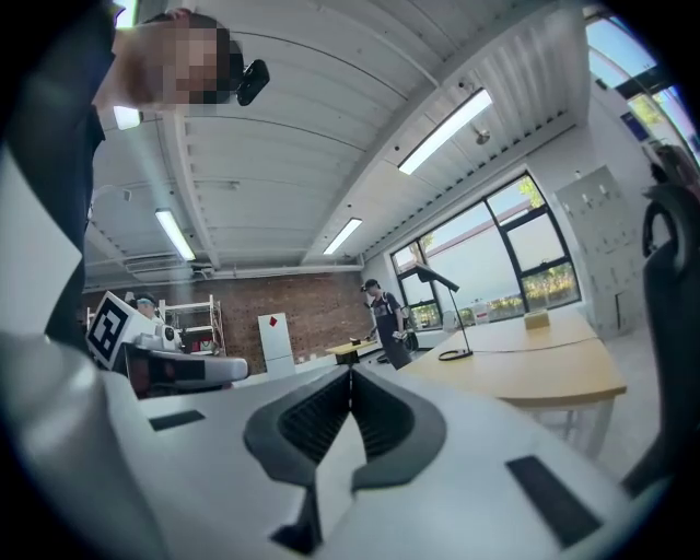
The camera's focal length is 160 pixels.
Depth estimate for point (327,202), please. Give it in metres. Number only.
2.397
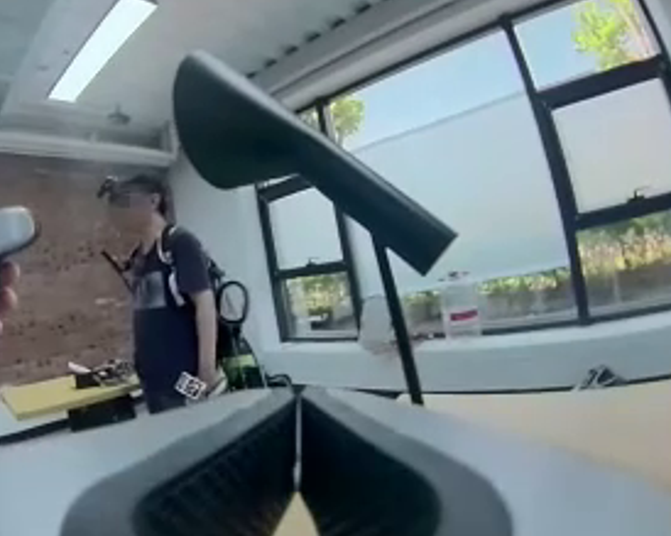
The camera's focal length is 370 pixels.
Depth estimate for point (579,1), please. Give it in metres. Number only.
1.863
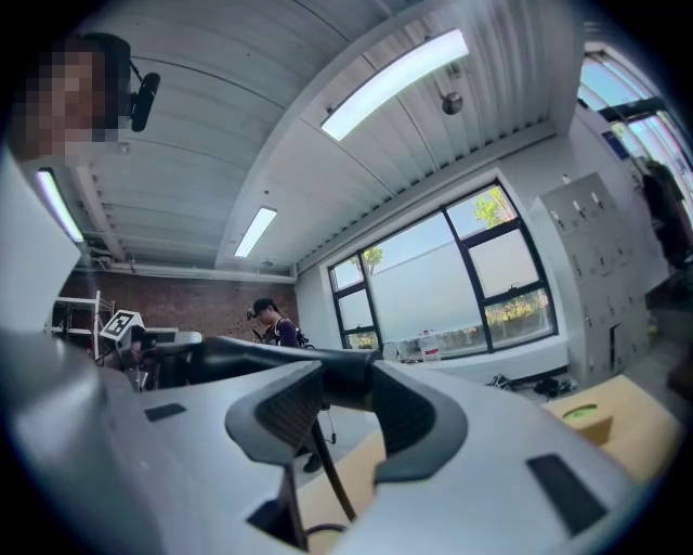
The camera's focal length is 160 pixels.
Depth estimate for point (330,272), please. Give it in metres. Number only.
3.691
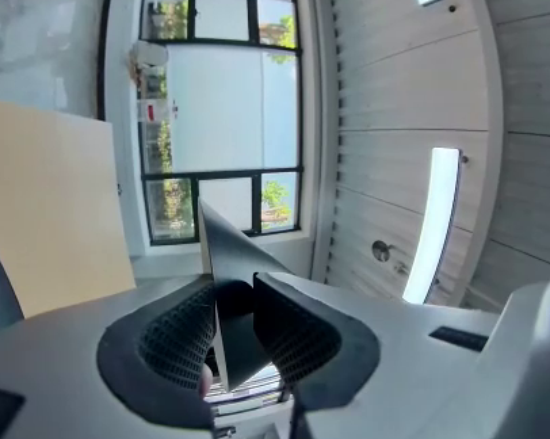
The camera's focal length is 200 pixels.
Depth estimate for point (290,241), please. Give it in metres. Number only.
2.959
